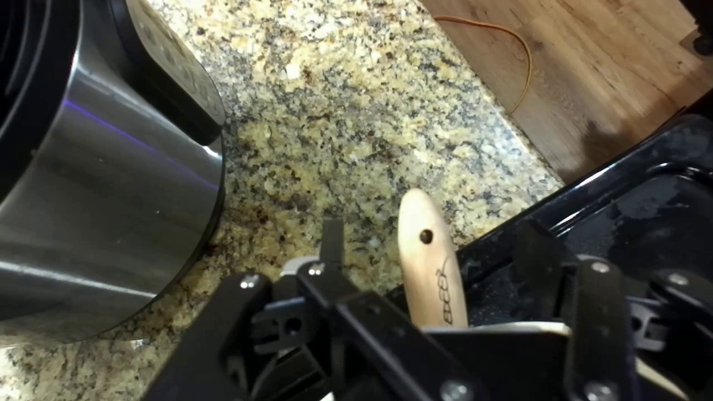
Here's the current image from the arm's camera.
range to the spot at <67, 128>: 168 millimeters
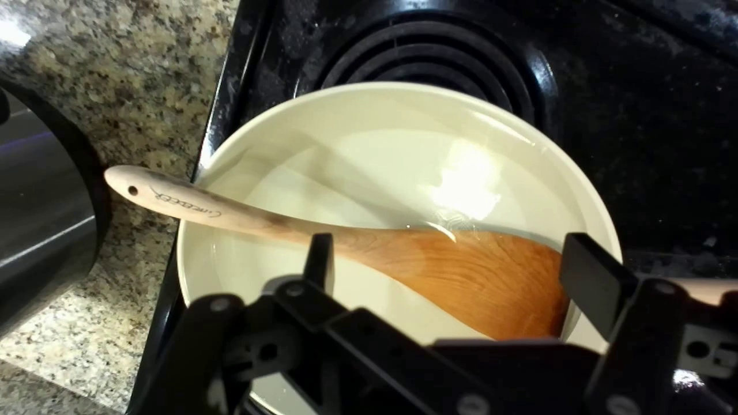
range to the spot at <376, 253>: 290 millimeters
